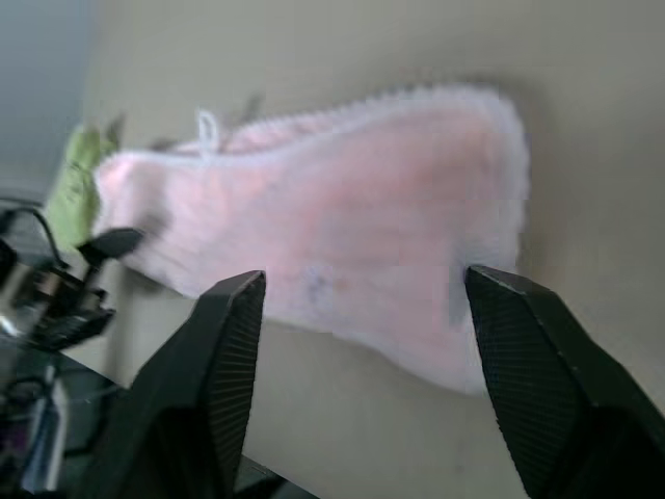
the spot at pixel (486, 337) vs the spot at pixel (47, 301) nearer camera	The spot at pixel (486, 337).
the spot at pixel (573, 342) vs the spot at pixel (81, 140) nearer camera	The spot at pixel (573, 342).
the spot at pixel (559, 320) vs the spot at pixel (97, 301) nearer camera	The spot at pixel (559, 320).
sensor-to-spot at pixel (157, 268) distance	36.0 centimetres.
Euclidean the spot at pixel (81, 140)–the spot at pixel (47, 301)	28.2 centimetres.
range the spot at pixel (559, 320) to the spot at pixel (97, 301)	36.5 centimetres.
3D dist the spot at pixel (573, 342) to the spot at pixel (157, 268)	35.2 centimetres.
